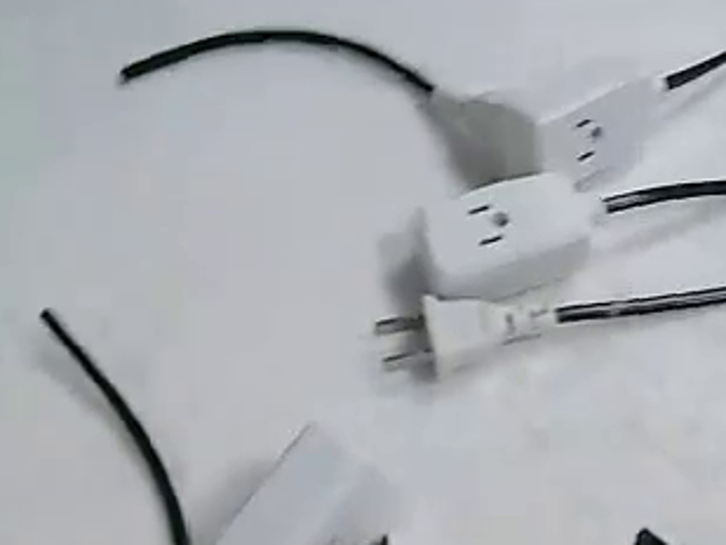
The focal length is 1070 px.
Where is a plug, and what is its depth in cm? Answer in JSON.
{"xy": [515, 236], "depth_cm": 28.7}
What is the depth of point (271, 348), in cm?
27.7
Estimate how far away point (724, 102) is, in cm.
31.5
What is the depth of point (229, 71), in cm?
31.6
